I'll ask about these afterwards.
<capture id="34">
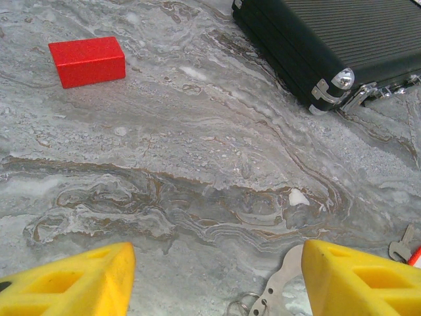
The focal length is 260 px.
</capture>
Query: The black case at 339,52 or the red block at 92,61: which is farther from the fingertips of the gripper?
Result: black case
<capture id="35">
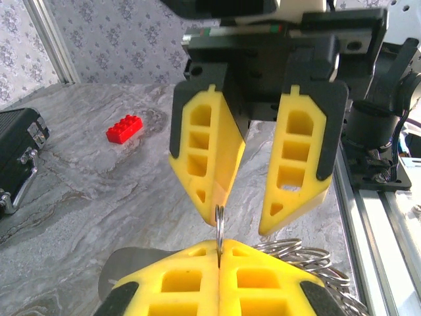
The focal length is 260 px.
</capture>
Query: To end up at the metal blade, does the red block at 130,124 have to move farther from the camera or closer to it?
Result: closer
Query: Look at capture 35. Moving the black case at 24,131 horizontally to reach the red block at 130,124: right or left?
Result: right
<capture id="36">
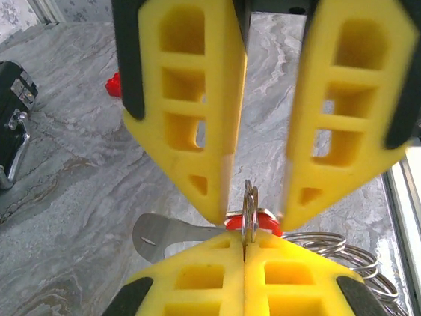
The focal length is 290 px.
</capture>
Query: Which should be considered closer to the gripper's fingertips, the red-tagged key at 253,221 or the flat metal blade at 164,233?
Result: red-tagged key
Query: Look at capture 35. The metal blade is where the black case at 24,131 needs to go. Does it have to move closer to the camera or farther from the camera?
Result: closer
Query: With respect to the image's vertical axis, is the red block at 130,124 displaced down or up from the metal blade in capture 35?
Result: up
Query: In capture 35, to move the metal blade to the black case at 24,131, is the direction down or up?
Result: up
